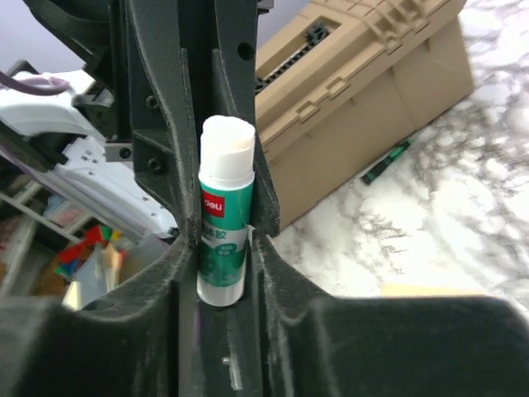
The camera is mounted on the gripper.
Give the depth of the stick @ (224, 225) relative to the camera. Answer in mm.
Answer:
122
